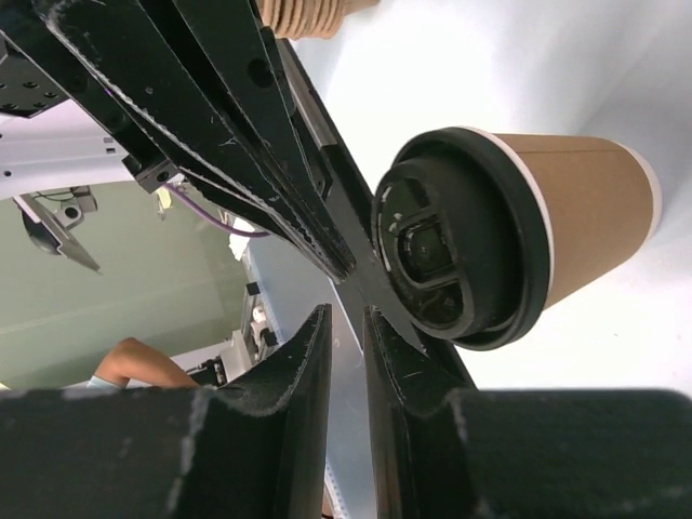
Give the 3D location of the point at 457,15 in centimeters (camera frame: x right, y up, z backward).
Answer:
(6.7, 15.5, -26.3)

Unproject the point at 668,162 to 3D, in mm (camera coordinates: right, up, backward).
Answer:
(135, 43, -178)

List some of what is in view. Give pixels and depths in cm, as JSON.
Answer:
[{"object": "lid", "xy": [460, 240], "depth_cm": 13.7}]

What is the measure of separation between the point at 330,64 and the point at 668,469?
0.451 m

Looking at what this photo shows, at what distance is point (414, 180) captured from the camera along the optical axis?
16.0cm

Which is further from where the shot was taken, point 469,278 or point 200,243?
point 200,243

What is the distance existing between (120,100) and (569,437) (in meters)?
0.150

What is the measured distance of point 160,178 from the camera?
0.628 feet

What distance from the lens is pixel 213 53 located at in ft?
0.414

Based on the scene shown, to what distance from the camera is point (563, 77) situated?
8.30 inches

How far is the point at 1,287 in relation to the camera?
188.8 cm

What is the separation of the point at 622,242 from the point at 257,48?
0.155 m

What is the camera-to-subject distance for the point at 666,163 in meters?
0.178

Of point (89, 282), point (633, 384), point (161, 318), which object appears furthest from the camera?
point (161, 318)

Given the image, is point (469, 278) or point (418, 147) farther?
point (418, 147)

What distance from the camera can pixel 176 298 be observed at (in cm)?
224.3

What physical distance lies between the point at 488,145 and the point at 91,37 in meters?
0.121

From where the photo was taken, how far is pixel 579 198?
0.149 m
